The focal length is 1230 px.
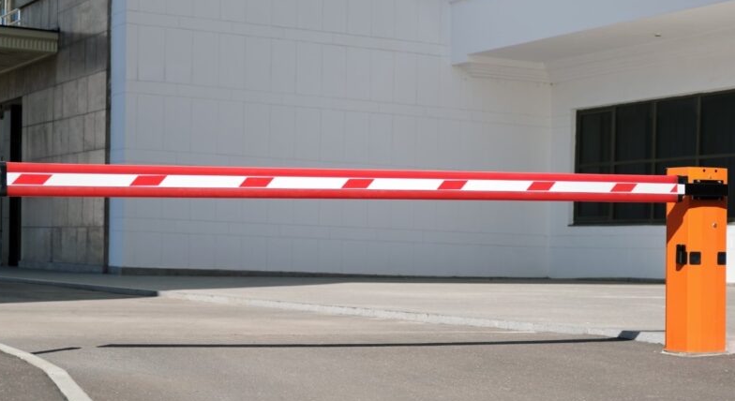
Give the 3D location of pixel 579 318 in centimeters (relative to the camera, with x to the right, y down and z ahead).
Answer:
(210, 117, 1220)

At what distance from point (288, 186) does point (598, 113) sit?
1896 cm

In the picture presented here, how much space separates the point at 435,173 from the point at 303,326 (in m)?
3.59

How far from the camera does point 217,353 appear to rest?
875 cm

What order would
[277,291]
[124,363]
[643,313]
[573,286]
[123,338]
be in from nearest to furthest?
[124,363] → [123,338] → [643,313] → [277,291] → [573,286]

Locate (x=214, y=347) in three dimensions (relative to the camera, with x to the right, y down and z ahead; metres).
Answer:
(-1.15, 1.10, 9.21)

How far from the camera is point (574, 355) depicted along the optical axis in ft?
29.4

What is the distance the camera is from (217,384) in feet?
23.4

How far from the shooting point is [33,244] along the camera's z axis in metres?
27.5

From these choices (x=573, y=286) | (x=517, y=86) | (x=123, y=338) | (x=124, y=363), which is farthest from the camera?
(x=517, y=86)

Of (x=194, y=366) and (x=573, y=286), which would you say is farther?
(x=573, y=286)

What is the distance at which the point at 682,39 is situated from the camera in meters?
23.5

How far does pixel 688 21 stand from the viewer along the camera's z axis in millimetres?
21835

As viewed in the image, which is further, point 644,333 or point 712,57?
point 712,57

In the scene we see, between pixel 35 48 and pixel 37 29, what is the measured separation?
405 mm

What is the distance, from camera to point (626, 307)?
1415 cm

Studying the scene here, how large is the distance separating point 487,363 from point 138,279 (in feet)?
46.2

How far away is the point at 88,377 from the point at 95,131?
58.3ft

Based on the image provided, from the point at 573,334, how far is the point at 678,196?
2.28 meters

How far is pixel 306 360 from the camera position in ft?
27.7

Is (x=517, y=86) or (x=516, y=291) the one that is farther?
(x=517, y=86)

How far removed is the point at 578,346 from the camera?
966 cm

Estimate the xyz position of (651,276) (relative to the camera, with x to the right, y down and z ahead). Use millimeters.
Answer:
(5679, 1530, 24645)
